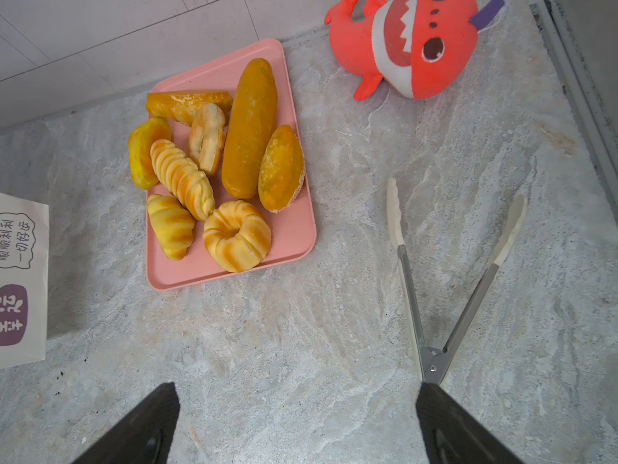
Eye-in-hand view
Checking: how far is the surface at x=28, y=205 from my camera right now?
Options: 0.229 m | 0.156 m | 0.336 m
0.336 m
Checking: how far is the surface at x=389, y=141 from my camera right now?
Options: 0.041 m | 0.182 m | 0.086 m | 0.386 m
0.386 m
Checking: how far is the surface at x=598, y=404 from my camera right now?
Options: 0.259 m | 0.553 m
0.259 m
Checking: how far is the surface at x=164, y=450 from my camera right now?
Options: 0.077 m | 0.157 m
0.077 m
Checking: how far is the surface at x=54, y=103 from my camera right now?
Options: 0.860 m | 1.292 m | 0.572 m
0.572 m
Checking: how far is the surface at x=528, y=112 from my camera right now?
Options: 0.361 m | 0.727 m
0.361 m
